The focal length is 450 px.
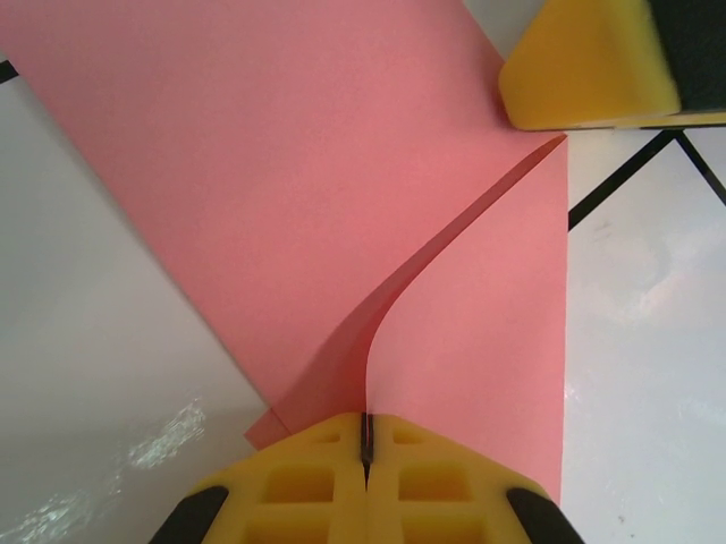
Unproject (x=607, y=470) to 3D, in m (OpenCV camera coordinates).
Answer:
(0.060, 0.047, 0.107)

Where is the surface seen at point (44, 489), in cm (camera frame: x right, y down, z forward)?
(-5.9, 4.0, 8.3)

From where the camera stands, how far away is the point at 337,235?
0.331 feet

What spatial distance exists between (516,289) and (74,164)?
0.333 ft

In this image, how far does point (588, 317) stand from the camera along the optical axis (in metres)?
0.11

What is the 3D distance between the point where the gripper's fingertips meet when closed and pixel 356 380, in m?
0.01

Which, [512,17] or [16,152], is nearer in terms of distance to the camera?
[16,152]

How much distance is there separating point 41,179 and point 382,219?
0.07 metres

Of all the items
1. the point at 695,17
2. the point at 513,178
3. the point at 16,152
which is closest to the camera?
the point at 695,17

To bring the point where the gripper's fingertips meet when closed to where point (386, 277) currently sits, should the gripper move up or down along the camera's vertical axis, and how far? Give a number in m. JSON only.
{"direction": "up", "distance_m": 0.034}

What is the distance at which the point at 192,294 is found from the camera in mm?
94

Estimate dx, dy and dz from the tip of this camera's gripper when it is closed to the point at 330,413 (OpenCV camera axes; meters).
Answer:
(-0.008, -0.005, 0.001)

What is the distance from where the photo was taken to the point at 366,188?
104 mm

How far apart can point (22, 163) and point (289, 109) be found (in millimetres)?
56

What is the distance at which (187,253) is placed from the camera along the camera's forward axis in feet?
0.31

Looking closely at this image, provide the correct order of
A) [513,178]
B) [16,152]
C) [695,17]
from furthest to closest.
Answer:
[513,178] → [16,152] → [695,17]

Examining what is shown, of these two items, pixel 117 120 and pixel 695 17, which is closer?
pixel 695 17

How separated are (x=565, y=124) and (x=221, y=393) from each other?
3.58 inches

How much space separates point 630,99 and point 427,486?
75 millimetres

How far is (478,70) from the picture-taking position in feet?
0.38

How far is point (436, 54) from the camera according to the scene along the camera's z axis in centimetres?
11.3

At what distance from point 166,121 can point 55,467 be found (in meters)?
0.07

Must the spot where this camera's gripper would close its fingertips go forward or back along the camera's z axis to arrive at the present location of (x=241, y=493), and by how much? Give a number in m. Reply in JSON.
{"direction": "back", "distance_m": 0.031}

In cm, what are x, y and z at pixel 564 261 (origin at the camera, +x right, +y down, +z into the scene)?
(5.1, -0.3, 11.3)

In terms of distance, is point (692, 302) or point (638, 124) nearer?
point (638, 124)

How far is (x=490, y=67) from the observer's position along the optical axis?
4.56 inches

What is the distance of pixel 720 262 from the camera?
0.406 ft
